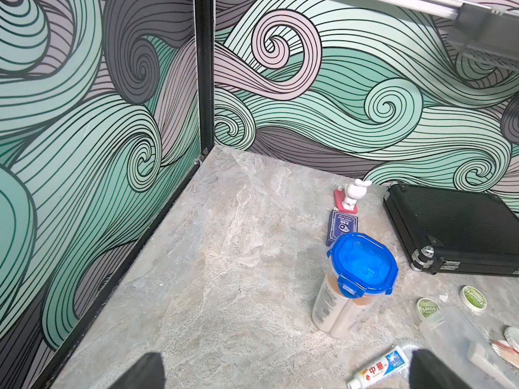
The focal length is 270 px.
With 14cm more along my pointing direction, would I still be short of the toothpaste tube located at (391, 364)?
Answer: yes
Compared with the jaws, is the toothpaste tube located at (391, 364) on the left or the right?
Answer: right
up or down in the picture so the gripper points at the toothpaste tube located at (391, 364)
Answer: down
